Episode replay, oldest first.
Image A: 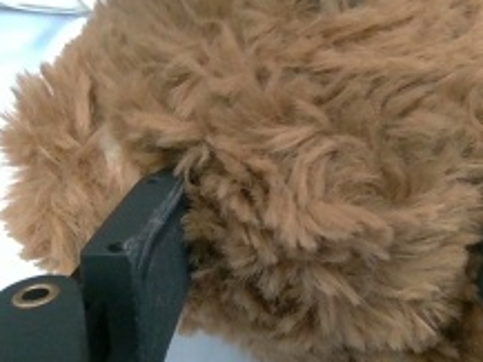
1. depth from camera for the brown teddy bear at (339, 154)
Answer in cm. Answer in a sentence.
The range from the camera to the brown teddy bear at (339, 154) is 8.0 cm.
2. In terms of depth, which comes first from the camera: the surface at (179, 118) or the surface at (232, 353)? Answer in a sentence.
Checking the surface at (179, 118) against the surface at (232, 353), the one with less depth is the surface at (179, 118).
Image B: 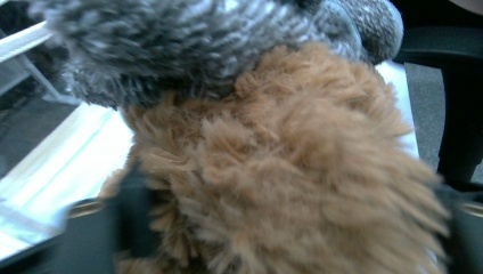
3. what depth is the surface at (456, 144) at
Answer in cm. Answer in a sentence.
The z-distance from the camera to the surface at (456, 144) is 42.9 cm.
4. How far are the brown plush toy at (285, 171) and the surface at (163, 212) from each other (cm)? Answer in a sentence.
The estimated distance from the surface at (163, 212) to the brown plush toy at (285, 171) is 3.7 cm.
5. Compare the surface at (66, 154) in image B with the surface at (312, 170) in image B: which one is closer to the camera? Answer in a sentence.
In the comparison between the surface at (66, 154) in image B and the surface at (312, 170) in image B, the closer to the camera is the surface at (312, 170) in image B.
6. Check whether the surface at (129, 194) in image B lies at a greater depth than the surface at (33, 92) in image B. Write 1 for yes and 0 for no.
0
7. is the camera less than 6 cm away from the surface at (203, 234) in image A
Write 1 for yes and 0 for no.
0
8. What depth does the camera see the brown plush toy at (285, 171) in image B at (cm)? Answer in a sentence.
The camera's distance to the brown plush toy at (285, 171) in image B comes out to 6.2 cm.
